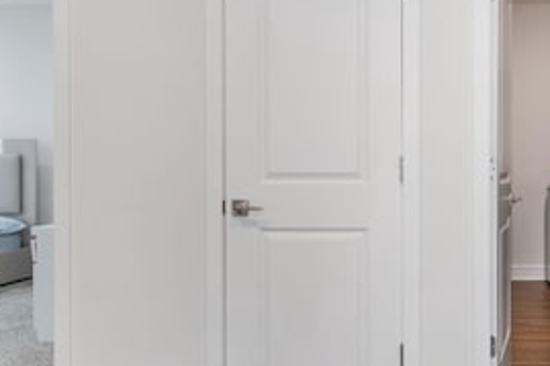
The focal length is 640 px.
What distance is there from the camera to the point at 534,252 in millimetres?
5664

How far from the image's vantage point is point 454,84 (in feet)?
7.71

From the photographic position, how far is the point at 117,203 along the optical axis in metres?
2.60

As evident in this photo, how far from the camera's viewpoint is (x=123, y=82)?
102 inches

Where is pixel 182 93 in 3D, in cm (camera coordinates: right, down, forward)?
(-33, -34, 256)

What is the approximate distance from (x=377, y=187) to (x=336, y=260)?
1.06ft

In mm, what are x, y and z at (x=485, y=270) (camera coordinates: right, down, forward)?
(801, 333, 2318)

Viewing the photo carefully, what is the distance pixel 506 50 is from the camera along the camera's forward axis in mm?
2908

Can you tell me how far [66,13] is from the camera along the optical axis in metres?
2.63

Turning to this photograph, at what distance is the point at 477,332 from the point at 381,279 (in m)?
0.41

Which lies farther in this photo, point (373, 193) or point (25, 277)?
point (25, 277)

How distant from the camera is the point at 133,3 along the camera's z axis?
260 centimetres

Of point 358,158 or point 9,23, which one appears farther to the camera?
point 9,23

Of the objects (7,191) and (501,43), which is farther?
(7,191)

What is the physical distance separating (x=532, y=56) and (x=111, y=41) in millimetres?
4358

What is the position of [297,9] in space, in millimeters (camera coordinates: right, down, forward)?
(99, -663, 2474)

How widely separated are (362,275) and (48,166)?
486 cm

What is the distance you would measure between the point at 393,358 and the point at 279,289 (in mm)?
513

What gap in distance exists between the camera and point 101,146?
103 inches

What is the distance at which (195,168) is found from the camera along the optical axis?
254cm

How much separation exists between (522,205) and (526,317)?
68.1 inches
